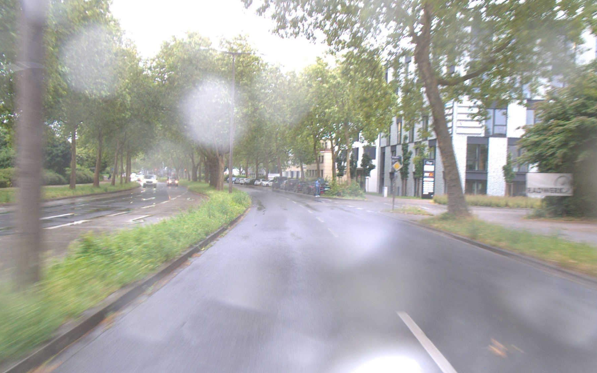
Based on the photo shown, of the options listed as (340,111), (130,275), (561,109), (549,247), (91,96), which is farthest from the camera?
(340,111)

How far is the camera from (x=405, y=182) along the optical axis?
59513 mm

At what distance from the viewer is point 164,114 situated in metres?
60.0

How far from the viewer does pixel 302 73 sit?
61963mm

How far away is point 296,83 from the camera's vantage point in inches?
2140

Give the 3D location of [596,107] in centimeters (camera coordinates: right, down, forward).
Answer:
(1581, -398, 2819)

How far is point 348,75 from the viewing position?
86.0ft

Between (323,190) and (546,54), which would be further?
(323,190)

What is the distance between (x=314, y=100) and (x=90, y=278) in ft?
178

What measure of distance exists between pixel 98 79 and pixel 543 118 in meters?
31.1

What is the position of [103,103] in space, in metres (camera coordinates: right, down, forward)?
(-15.18, -6.16, 42.10)

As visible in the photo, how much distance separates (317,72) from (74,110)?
22035 millimetres

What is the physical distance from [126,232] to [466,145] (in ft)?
165

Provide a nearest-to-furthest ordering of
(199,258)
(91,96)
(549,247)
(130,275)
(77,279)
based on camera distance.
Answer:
(77,279), (130,275), (199,258), (549,247), (91,96)

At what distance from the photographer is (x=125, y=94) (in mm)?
43833

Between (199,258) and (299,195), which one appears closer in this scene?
(199,258)

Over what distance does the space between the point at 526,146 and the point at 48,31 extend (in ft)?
106

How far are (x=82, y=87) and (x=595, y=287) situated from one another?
42327mm

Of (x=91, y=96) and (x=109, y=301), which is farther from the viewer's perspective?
(x=91, y=96)

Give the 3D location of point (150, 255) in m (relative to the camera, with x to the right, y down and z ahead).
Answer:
(-2.49, 1.10, 9.11)

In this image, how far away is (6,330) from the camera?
4.42 metres

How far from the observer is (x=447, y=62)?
912 inches

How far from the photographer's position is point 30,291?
5.44 metres
